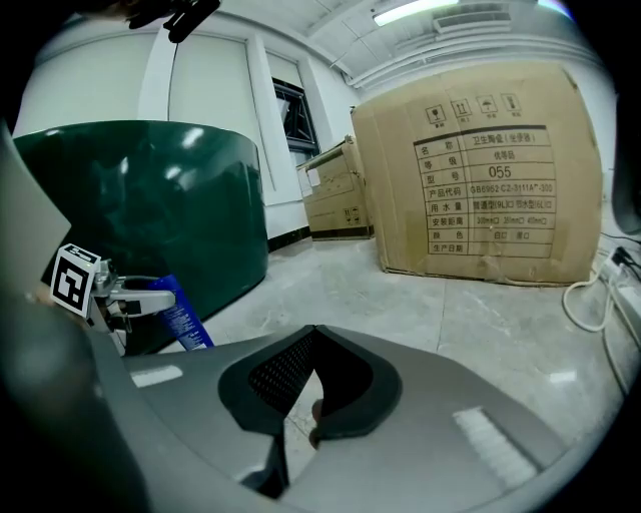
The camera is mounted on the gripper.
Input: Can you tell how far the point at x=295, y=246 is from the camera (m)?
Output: 1.024 metres
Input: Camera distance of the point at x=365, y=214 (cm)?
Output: 73.9 centimetres
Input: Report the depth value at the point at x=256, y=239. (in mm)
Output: 498 millimetres
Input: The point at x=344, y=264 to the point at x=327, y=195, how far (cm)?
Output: 48.4 centimetres
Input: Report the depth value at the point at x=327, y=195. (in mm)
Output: 844 millimetres
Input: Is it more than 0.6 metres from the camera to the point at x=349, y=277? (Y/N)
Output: N
